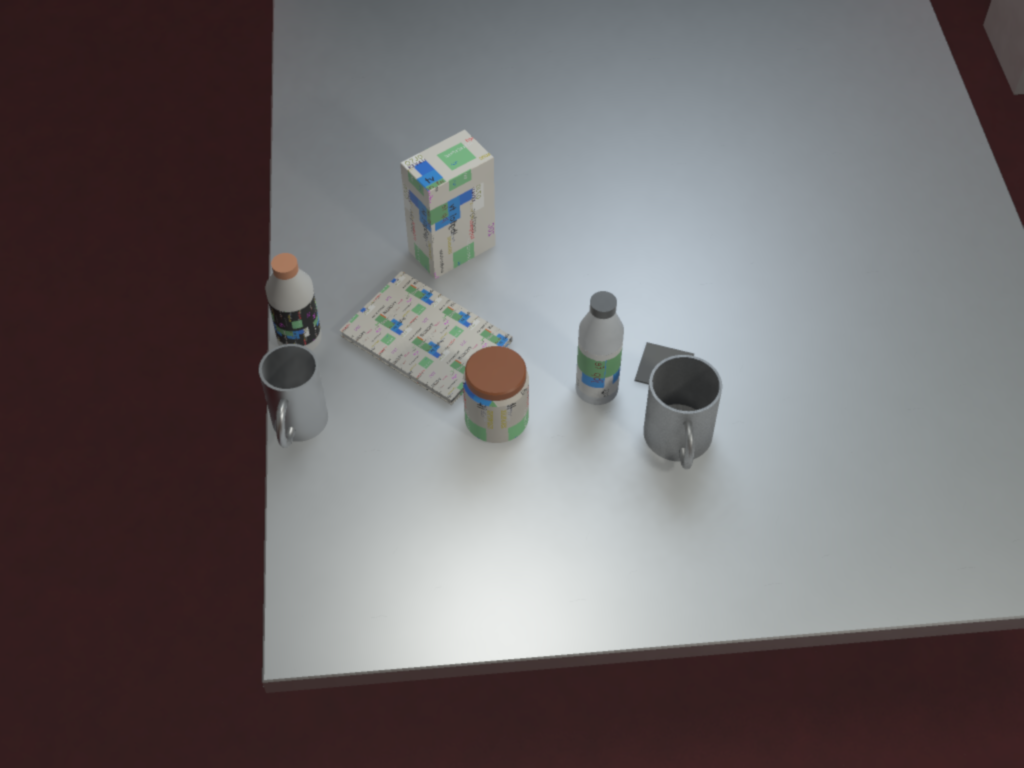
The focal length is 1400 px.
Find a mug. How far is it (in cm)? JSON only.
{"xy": [298, 404], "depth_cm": 158.4}
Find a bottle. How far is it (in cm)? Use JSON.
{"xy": [599, 350], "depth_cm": 158.6}
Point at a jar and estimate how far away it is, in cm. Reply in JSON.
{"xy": [496, 394], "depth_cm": 156.1}
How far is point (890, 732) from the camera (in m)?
2.406
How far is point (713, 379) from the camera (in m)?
1.590
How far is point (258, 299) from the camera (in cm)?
298.0
